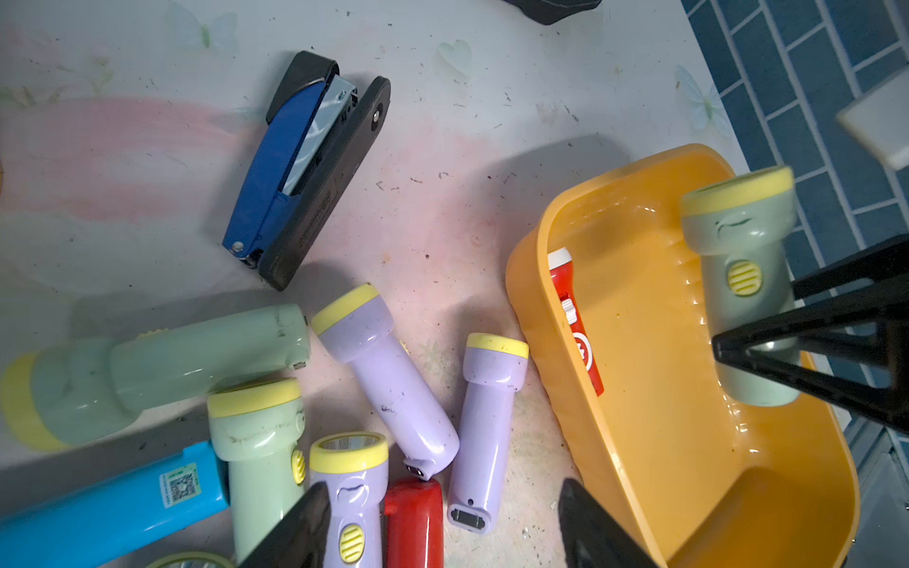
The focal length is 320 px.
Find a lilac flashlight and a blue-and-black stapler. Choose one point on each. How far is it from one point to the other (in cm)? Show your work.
Lilac flashlight: pixel (494, 356), depth ≈ 21.6 cm
Blue-and-black stapler: pixel (326, 123), depth ≈ 21.5 cm
Gap in the image plane ≈ 18.6 cm
Depth gap = 21.6 − 21.5 = 0.1 cm
Total distance = √(gap in the image plane² + depth gap²) = √(18.6² + 0.1²) = 18.6 cm
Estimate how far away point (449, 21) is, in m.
0.292
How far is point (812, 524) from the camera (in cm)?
29.0
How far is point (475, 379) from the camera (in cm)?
22.1
